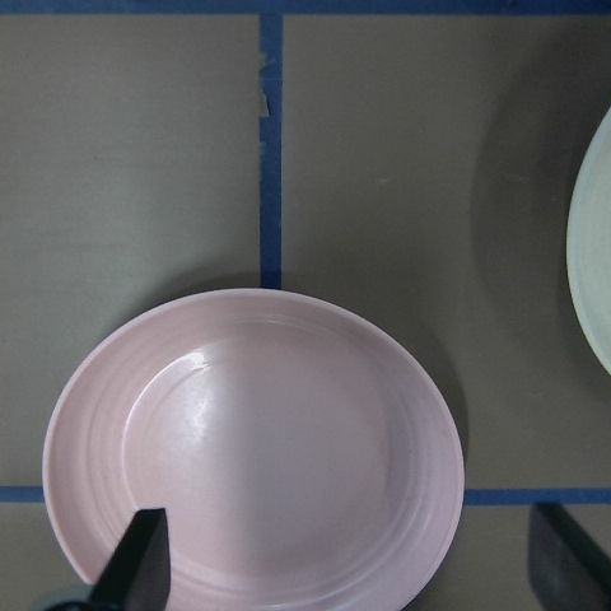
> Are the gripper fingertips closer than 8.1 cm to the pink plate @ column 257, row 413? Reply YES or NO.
NO.
